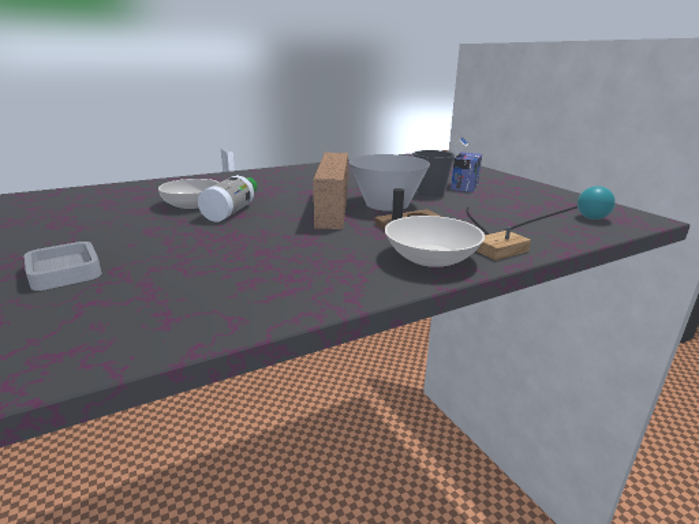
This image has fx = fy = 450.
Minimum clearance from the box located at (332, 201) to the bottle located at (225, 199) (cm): 11.8
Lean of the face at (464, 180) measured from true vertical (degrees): 0
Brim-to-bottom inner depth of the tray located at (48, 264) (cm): 1.3
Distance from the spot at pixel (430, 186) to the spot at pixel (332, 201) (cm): 26.3
